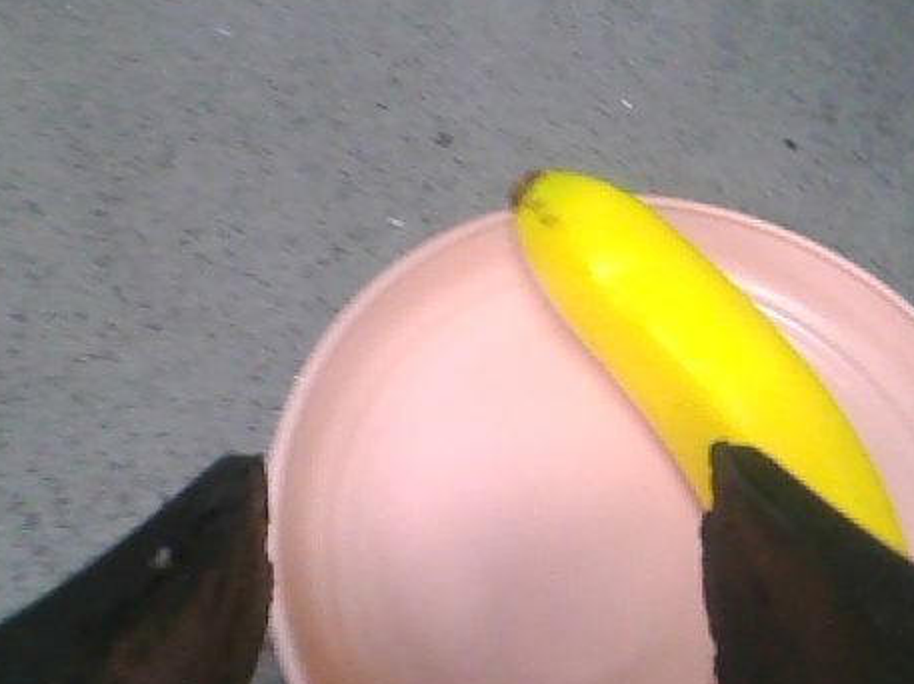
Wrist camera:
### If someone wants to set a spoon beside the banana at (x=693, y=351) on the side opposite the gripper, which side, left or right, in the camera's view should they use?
Right.

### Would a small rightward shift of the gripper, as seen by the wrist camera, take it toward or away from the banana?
Toward.

